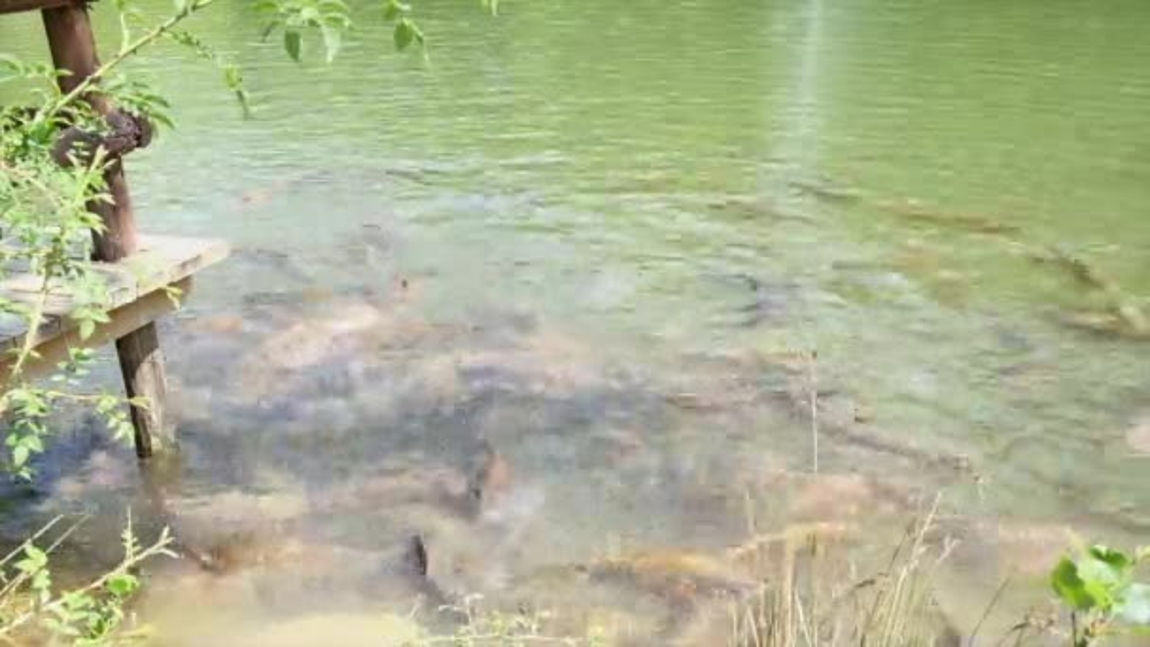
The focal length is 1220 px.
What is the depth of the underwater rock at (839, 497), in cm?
377.1
